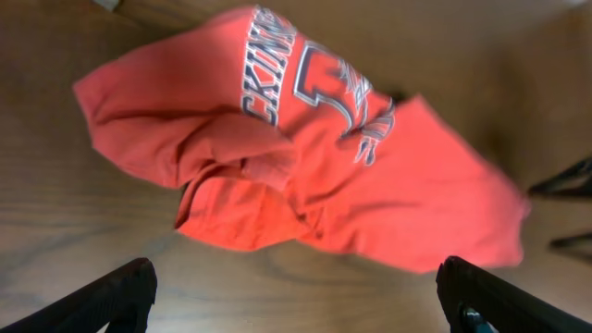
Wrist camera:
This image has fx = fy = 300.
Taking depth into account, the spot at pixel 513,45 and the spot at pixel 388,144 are 42.5 cm apart.
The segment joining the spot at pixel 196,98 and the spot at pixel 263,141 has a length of 7.6 cm.
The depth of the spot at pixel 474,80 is 50.6 cm.
